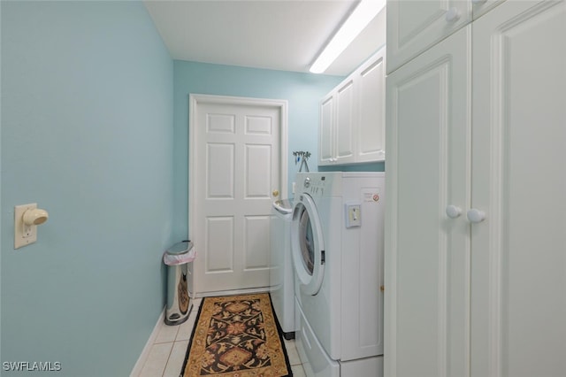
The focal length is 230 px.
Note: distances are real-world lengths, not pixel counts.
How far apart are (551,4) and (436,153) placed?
0.36 meters

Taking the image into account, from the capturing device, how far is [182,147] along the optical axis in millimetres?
2400

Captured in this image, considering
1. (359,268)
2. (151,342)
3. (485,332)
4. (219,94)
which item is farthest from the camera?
(219,94)

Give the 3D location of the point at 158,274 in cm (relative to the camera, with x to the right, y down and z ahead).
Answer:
(-105, 73, 191)

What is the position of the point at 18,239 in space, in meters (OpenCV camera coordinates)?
(-0.79, 0.15, 0.67)

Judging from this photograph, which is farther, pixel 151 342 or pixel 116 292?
pixel 151 342

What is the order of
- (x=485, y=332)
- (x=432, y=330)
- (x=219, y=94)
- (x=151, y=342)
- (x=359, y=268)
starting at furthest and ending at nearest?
1. (x=219, y=94)
2. (x=151, y=342)
3. (x=359, y=268)
4. (x=432, y=330)
5. (x=485, y=332)

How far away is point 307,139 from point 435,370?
7.47 feet

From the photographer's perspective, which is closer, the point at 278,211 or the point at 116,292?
the point at 116,292

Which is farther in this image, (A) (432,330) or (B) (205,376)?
(B) (205,376)

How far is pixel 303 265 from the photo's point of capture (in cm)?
149

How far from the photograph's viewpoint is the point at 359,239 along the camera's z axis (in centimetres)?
113

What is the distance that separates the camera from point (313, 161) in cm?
269

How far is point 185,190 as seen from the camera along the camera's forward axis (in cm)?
242

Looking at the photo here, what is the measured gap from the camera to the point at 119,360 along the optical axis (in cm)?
123

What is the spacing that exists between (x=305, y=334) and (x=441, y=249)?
111cm

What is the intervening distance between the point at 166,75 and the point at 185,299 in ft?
6.90

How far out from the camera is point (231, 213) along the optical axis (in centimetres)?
256

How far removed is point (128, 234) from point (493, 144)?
169cm

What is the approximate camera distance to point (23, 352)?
694mm

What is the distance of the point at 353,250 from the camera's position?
1.12 metres

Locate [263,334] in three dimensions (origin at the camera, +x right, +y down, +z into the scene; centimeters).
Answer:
(-16, 118, 182)

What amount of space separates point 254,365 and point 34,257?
4.56ft
